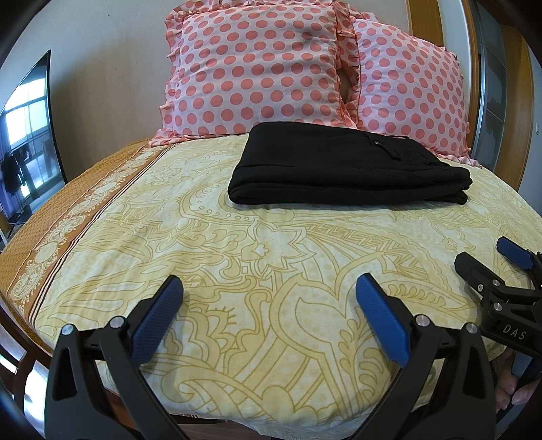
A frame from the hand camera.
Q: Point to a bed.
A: (102, 244)
